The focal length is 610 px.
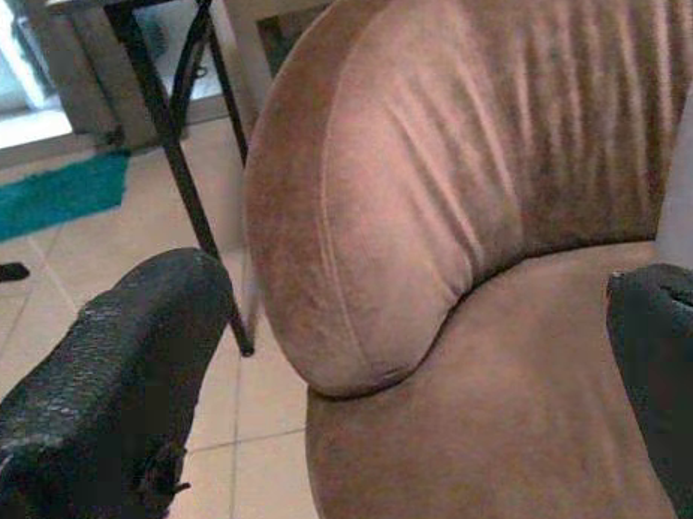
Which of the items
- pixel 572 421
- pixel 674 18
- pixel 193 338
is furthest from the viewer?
pixel 674 18

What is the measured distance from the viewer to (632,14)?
598mm

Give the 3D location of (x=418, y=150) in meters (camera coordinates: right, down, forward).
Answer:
(0.069, -0.105, 0.582)

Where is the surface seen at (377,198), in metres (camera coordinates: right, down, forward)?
(0.028, -0.055, 0.545)

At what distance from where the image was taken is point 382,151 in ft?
1.82

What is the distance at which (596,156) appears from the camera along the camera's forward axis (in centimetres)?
63.9

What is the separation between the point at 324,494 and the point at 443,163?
0.34 m

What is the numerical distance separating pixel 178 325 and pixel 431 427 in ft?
1.68

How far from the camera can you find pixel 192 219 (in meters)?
0.98

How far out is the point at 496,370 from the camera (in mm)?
591

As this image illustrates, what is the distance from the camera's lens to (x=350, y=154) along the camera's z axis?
53.6 cm

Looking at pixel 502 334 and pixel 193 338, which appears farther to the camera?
pixel 502 334

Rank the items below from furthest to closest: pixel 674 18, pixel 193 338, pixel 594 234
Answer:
pixel 594 234 → pixel 674 18 → pixel 193 338

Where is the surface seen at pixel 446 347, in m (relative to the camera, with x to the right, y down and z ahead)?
(0.105, 0.092, 0.639)

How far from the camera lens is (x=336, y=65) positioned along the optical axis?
1.847ft

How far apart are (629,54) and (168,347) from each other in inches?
25.63

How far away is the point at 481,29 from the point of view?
23.89 inches

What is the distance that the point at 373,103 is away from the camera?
0.56 m

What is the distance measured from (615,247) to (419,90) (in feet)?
0.99

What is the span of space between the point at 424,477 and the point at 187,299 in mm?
489

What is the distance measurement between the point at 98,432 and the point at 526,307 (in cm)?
62.7
